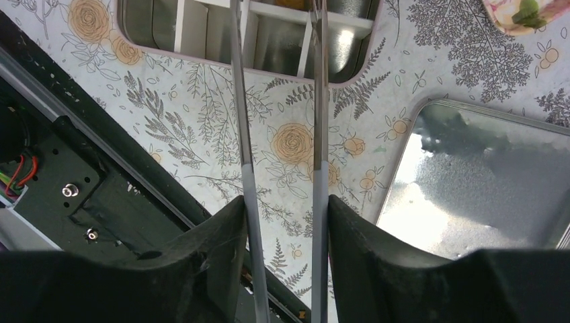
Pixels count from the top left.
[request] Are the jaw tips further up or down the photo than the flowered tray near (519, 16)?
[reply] down
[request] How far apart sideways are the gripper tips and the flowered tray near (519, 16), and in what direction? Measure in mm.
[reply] right: 187mm
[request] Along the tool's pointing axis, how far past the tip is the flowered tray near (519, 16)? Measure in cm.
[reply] approx. 15.8cm
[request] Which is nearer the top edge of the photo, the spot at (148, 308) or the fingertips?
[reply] the fingertips
